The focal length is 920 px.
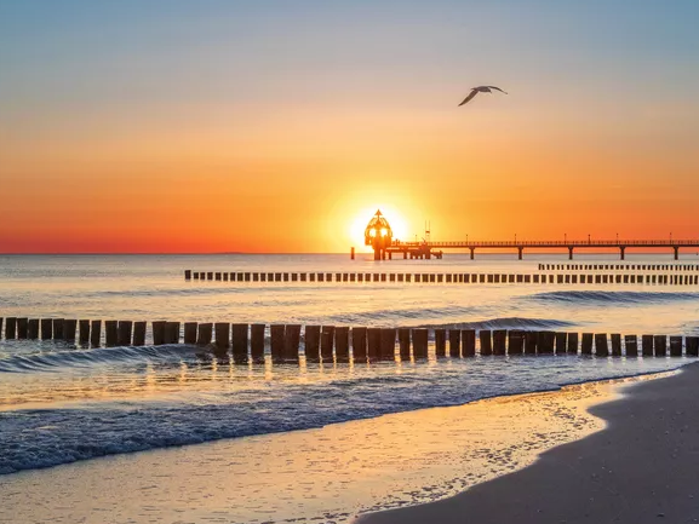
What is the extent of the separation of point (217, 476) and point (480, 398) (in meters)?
6.62

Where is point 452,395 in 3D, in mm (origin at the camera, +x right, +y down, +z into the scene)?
(1694, 2192, 15059)

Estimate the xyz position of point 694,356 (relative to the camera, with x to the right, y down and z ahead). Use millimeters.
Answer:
(8221, 2251, 21675)

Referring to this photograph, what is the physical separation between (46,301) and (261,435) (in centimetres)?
4662

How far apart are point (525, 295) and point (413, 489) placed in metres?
52.0

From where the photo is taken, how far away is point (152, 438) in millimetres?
10917

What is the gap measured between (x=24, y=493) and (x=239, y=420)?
403 cm

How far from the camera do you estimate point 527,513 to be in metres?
7.48

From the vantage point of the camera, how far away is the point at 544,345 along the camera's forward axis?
22.5 meters

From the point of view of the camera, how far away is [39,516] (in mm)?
7644

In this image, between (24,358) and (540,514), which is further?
(24,358)

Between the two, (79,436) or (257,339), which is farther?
(257,339)

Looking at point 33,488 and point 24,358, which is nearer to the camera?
point 33,488

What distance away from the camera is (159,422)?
469 inches

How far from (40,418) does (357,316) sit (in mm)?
28669

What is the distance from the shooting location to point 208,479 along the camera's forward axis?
8.89 meters

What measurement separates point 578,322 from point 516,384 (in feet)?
69.4

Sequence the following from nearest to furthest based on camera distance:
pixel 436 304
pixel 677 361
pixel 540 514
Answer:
pixel 540 514 → pixel 677 361 → pixel 436 304

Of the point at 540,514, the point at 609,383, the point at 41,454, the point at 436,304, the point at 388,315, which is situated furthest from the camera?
the point at 436,304

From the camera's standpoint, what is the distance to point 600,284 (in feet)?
259

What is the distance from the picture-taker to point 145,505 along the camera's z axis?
7934mm

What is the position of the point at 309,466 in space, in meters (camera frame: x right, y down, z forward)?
(-0.41, 2.10, 9.42)

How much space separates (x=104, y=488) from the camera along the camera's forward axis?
28.2 feet
